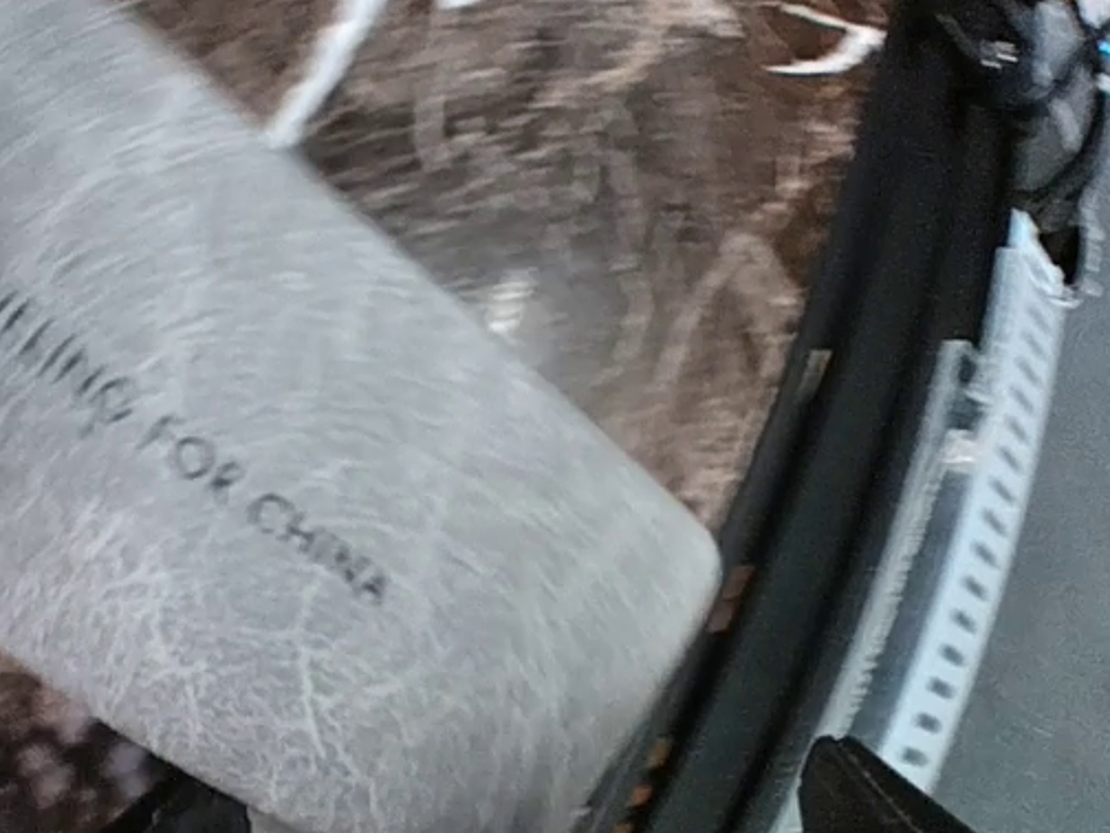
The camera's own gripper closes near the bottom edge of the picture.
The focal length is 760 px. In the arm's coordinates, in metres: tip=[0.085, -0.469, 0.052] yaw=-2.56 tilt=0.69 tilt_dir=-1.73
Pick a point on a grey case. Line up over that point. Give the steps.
Grey case: at (221, 457)
Spot straight below the gripper: (431, 720)
Offset right in the picture ≈ -0.037 m
Offset up in the picture ≈ 0.046 m
Picture right, in the arm's axes = (cos(yaw), sin(yaw)) = (cos(-2.56), sin(-2.56)) = (-0.836, -0.549)
Picture up, in the arm's axes = (-sin(yaw), cos(yaw)) = (0.549, -0.836)
Move = offset right · picture right + offset up · picture up = -0.037 · (-0.836, -0.549) + 0.046 · (0.549, -0.836) = (0.056, -0.018) m
Goal = tip + move = (0.085, -0.469) + (0.056, -0.018) = (0.141, -0.487) m
Distance to move = √(0.056² + (-0.018)²) = 0.059 m
Lined up already (within 0.02 m)? 0.059 ≥ 0.02, so no
